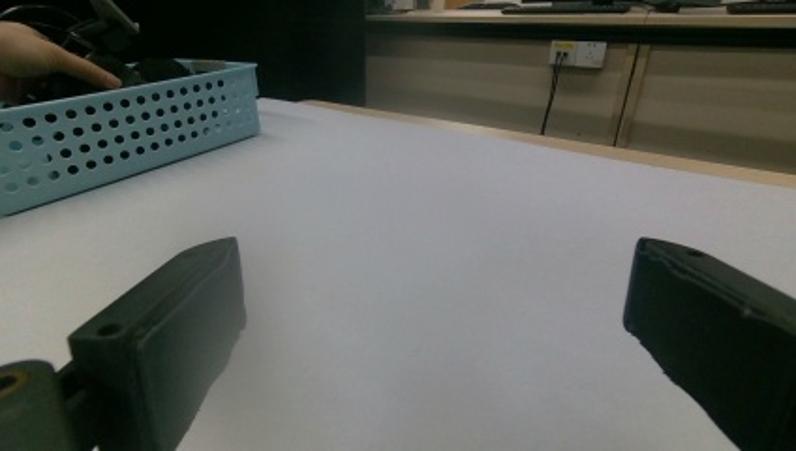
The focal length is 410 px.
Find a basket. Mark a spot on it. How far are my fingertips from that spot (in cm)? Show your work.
Where the fingertips would meet: at (429, 248), depth ≈ 11.2 cm
Basket: at (141, 123), depth ≈ 39.6 cm
Ahead = object depth − fingertip depth = 39.6 − 11.2 = 28.4 cm
Right of the fingertips ≈ -25.9 cm
Down from the fingertips ≈ -10.6 cm
Distance = √(ahead² + right² + down²) = √(28.4² + (-25.9)² + (-10.6)²) = 39.9 cm
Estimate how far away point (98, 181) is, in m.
0.381
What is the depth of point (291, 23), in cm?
113.1
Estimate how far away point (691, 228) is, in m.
0.291
